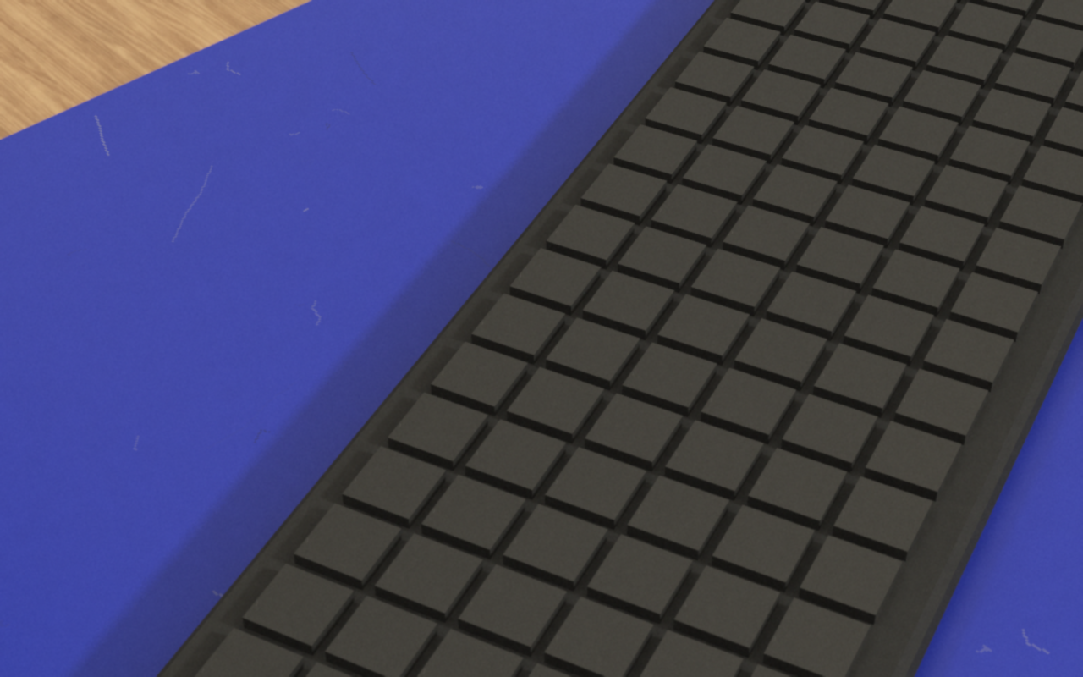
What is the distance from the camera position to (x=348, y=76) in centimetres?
57.3

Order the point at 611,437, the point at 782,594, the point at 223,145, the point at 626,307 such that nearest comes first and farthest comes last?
1. the point at 782,594
2. the point at 611,437
3. the point at 626,307
4. the point at 223,145

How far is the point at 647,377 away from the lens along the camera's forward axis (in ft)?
1.489

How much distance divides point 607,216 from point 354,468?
101 mm

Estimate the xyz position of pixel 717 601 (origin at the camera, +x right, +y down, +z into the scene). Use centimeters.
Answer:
(3.5, 5.2, 40.5)

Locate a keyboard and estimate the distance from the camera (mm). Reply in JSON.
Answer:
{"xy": [717, 374], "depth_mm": 459}

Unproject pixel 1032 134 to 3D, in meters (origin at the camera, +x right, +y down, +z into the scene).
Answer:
(0.126, -0.052, 0.523)

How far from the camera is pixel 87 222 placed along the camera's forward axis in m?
0.523

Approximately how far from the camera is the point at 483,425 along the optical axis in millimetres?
444

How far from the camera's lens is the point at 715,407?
0.447 metres

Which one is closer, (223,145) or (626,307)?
(626,307)

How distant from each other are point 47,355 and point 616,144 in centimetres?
15.2

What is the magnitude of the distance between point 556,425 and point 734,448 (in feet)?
0.128

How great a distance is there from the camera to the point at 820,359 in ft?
1.519

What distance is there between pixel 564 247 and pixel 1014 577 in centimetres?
13.2

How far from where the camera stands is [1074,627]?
0.422 metres

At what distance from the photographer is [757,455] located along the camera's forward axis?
43.6cm

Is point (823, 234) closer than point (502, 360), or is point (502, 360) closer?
point (502, 360)
